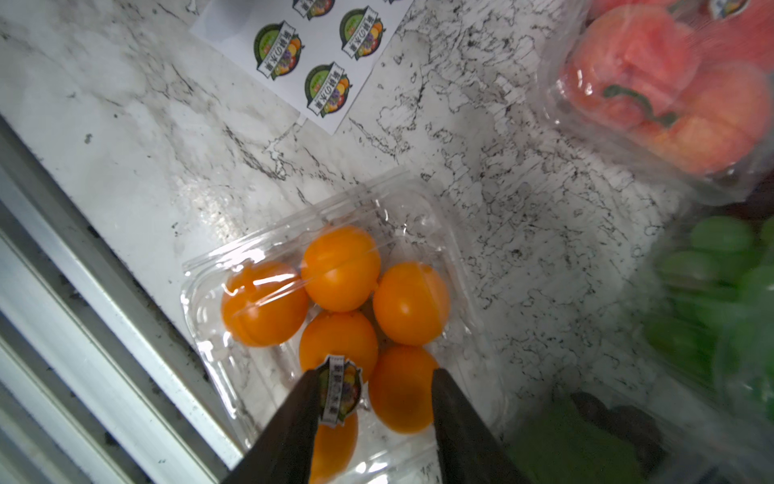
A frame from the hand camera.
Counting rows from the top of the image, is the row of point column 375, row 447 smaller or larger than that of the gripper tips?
larger
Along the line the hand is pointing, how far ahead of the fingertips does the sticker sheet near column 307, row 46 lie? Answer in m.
0.087
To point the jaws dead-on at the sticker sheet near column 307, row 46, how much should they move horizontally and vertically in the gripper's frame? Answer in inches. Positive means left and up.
+1.3, +4.1
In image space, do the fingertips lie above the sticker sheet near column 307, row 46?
no
